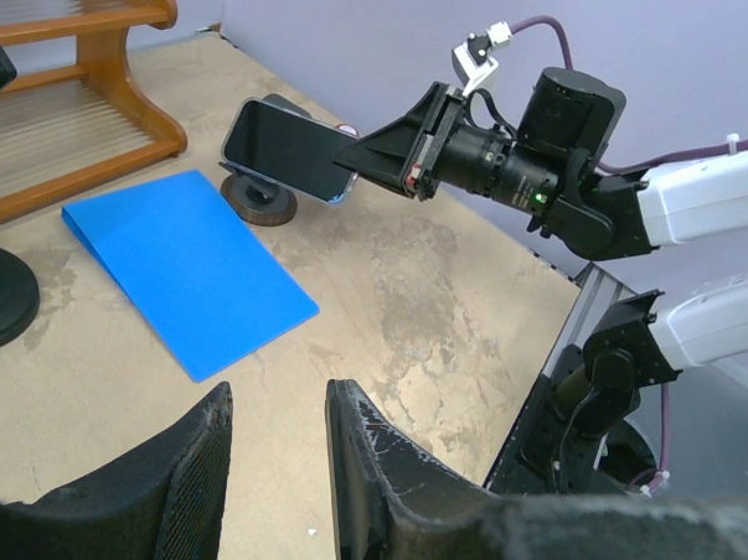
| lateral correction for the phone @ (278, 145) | 33 mm left |
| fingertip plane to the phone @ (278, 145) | 412 mm |
